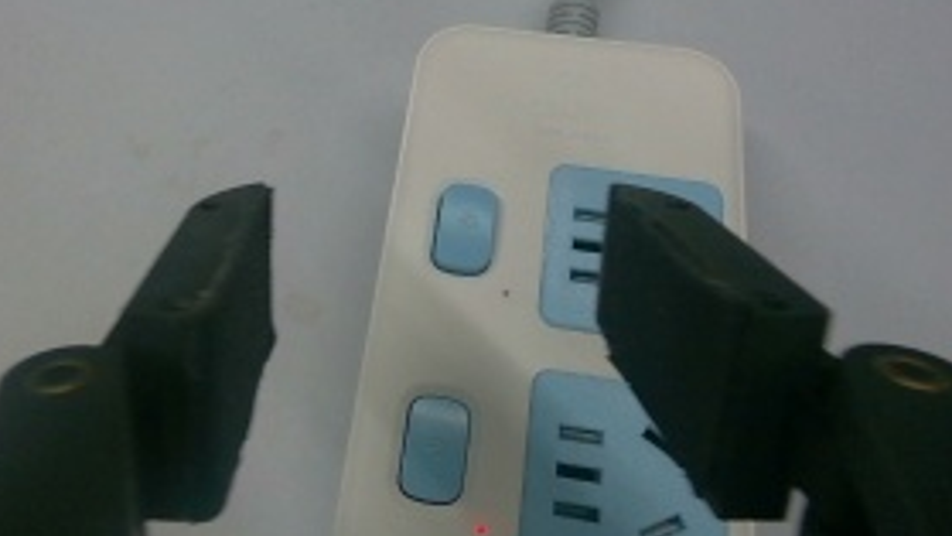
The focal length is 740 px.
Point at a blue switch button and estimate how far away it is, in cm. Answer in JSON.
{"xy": [438, 421], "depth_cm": 13.4}
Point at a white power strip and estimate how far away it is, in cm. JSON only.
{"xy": [520, 503], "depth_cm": 12.7}
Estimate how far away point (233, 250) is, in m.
0.082
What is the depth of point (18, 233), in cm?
18.7
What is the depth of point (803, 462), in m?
0.070
